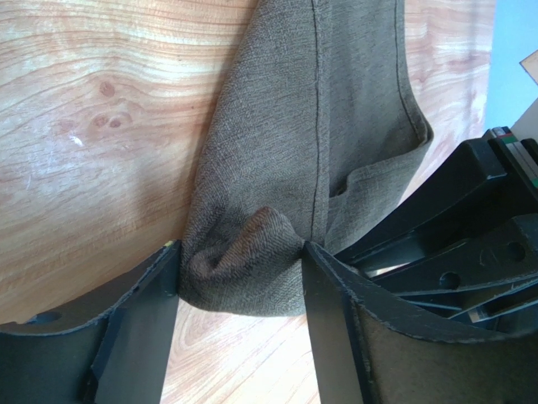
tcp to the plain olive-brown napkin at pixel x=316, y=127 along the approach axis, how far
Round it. Around 0.09 meters to go.
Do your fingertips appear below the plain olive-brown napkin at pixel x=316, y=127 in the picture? Yes.
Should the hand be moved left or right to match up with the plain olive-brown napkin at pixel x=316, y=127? Easy: right.
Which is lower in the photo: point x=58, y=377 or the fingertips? Point x=58, y=377 is lower in the photo.
